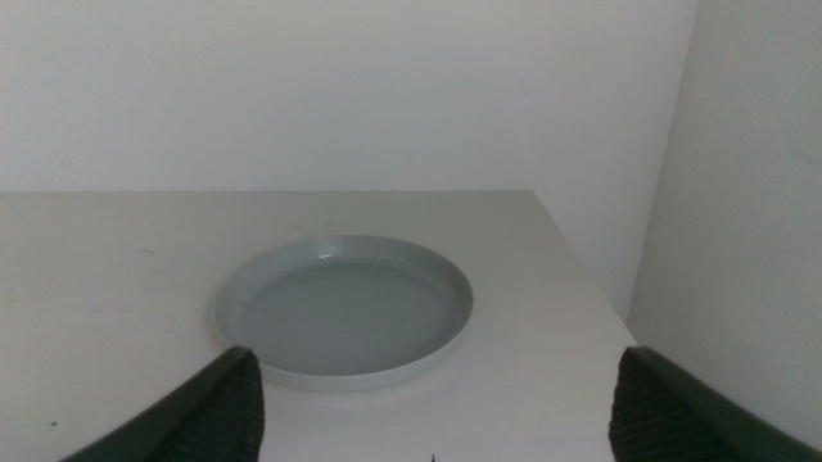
In the photo, the light grey-blue round plastic bowl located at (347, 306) is found to the left of the gripper.
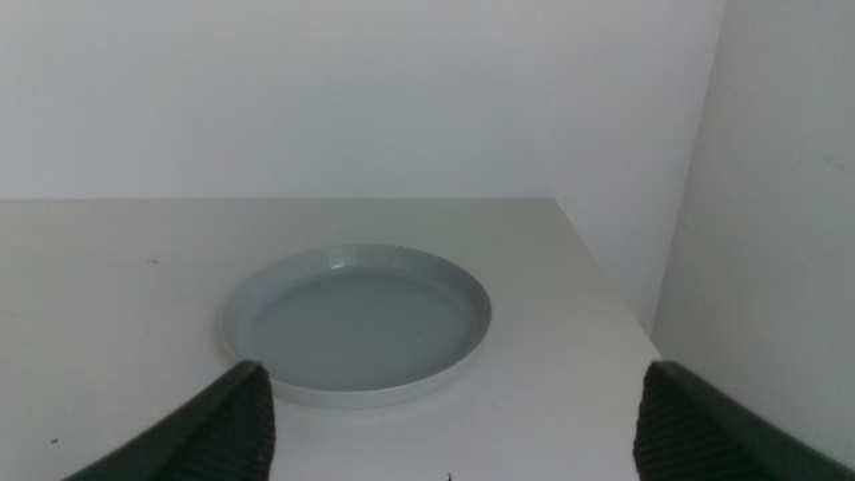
In the photo, the light grey-blue round plastic bowl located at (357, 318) is found to the left of the gripper.
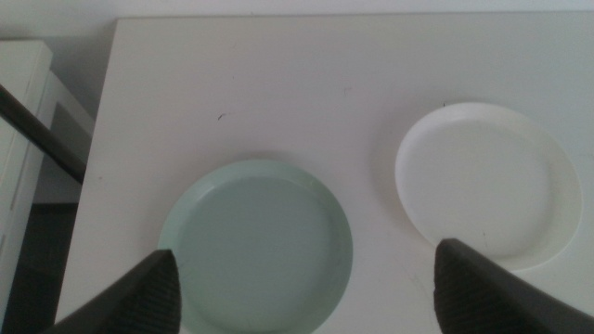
In the photo, the light grey-blue round plastic bowl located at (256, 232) is found to the left of the gripper.
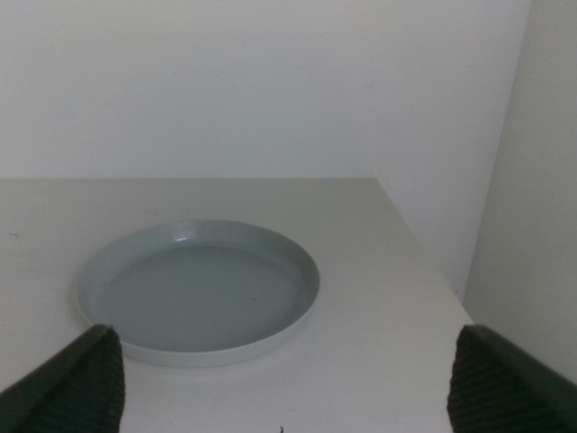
In the photo, the light grey-blue round plastic bowl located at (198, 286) is found to the left of the gripper.
